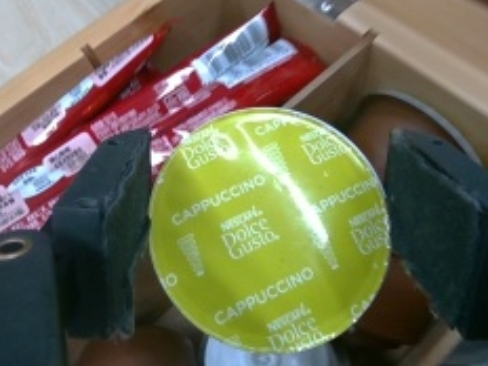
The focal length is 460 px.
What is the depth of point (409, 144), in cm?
9.1
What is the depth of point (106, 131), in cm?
14.9
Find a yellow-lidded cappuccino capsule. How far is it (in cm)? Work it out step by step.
Pixel: (270, 230)
Endpoints: (269, 110), (269, 350)
Apparent size = 350 − 110 = 240 px
Actual size ≈ 4.4 cm
Depth = focal length × actual size / apparent size = 460 × 4.4 / 240 = 8.4 cm
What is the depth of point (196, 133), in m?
0.090
